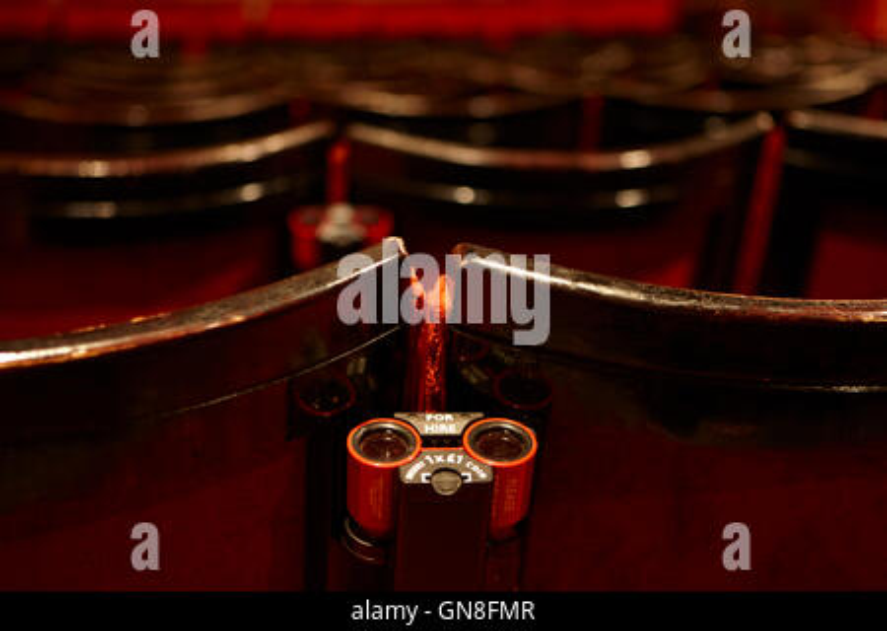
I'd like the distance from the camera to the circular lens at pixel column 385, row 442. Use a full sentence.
In this image, the depth of the circular lens at pixel column 385, row 442 is roughly 668 mm.
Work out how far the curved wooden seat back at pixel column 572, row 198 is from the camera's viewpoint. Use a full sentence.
From the lens, the curved wooden seat back at pixel column 572, row 198 is about 1119 mm away.
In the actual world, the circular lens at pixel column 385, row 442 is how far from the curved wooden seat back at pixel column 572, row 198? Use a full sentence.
The 3D distance between the circular lens at pixel column 385, row 442 and the curved wooden seat back at pixel column 572, row 198 comes to 516 mm.
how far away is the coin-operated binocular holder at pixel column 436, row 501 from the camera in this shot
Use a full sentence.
In camera coordinates, the coin-operated binocular holder at pixel column 436, row 501 has a depth of 641 mm.
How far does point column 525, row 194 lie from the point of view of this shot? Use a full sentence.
The camera is separated from point column 525, row 194 by 1104 mm.
